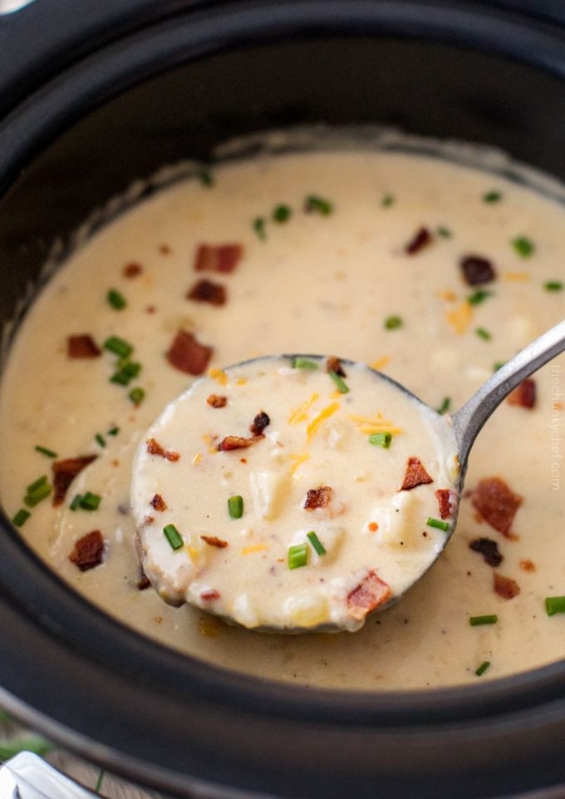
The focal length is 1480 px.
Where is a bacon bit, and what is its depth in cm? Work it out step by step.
Position in the image: (496, 503)
Edges: (483, 479), (510, 537)
Apparent size = √((510 - 483)² + (537 - 479)²) = 64 px
True size ≈ 1.8 cm
Distance from the camera = focal length × true size / apparent size = 1480 × 1.8 / 64 = 41.6 cm
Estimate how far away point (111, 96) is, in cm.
44.3
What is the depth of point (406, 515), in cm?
37.5
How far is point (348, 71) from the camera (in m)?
0.48
